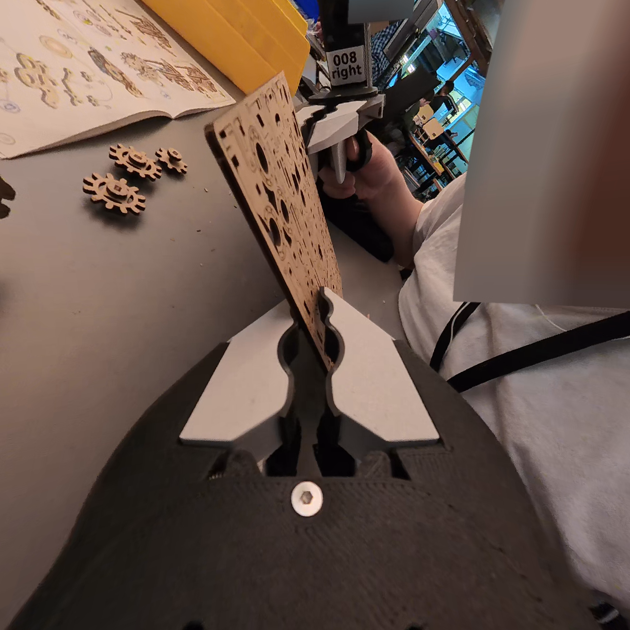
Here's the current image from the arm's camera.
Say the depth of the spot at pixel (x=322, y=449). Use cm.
around 16.9 centimeters
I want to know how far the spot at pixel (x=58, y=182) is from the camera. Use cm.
around 14.4 centimeters
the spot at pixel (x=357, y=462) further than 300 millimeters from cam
nope
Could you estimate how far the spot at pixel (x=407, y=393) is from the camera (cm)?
around 7.5 centimeters
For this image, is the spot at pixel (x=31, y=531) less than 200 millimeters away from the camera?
yep
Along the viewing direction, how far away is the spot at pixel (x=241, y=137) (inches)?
around 3.3 inches
